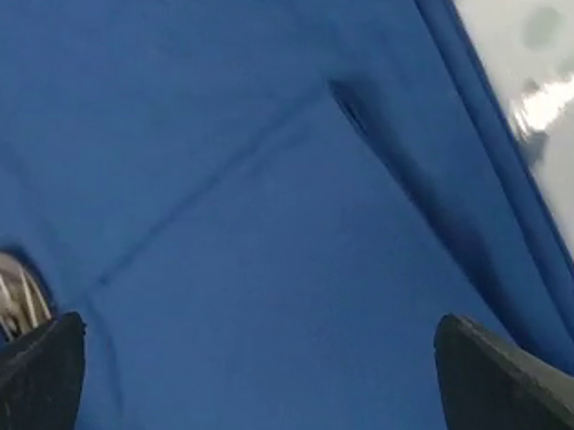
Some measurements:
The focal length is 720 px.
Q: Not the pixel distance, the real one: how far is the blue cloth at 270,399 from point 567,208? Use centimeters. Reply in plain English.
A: The blue cloth at 270,399 and point 567,208 are 15.3 centimeters apart.
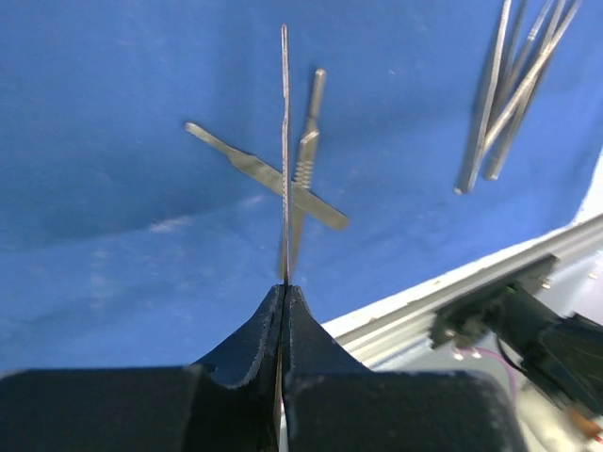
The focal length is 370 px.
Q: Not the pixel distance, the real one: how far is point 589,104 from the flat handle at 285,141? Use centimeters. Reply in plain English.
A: Point 589,104 and the flat handle at 285,141 are 27.4 centimeters apart.
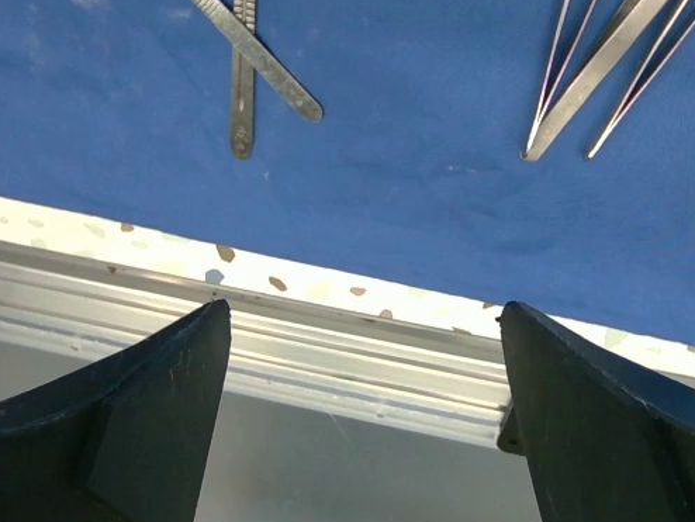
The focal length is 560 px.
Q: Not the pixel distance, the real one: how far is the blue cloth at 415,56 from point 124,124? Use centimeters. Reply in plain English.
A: The blue cloth at 415,56 and point 124,124 are 15.6 centimeters apart.
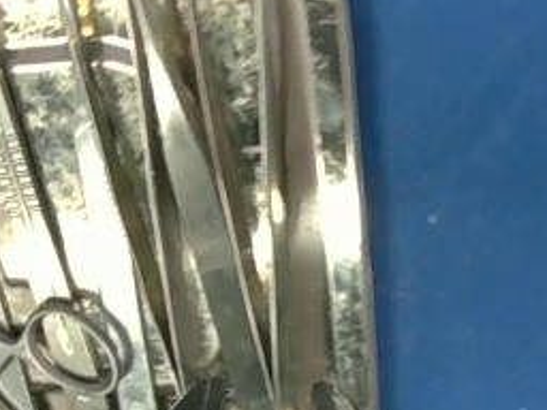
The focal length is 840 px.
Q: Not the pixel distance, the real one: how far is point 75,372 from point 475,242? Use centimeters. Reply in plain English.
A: Point 75,372 and point 475,242 are 11.2 centimeters apart.
